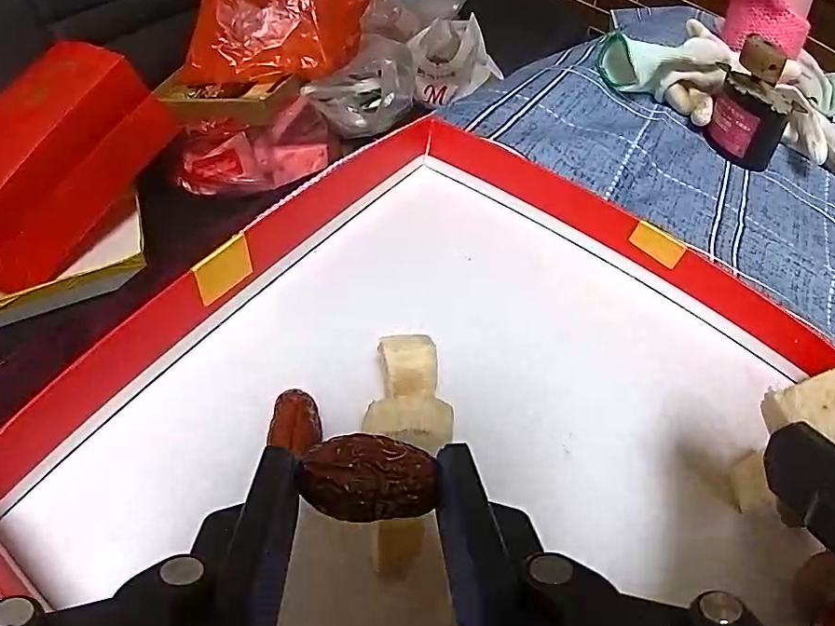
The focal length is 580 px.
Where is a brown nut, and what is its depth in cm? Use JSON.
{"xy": [358, 476], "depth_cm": 11.2}
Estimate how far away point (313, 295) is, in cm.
22.2
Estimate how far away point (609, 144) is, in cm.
31.5
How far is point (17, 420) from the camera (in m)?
0.144
